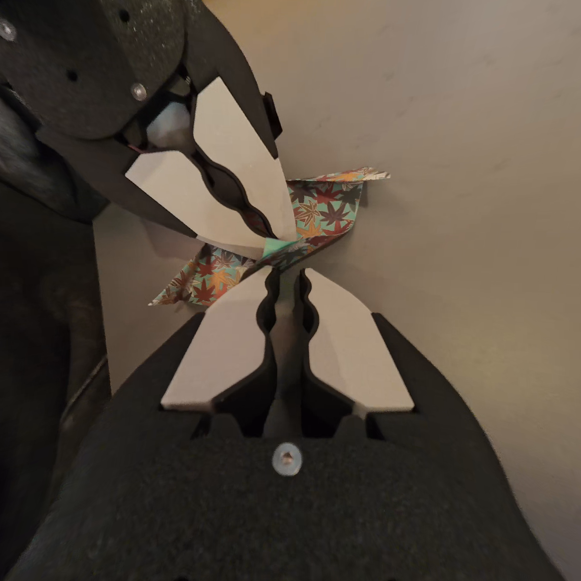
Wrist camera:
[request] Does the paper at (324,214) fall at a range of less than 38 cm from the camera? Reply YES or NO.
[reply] YES
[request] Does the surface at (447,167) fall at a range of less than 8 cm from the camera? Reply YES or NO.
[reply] NO
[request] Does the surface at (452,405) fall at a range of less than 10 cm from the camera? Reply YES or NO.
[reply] YES
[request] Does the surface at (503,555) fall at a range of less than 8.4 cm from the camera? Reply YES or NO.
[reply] YES
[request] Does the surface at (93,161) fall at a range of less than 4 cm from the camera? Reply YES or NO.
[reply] NO
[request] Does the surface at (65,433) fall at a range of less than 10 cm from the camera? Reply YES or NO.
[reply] NO
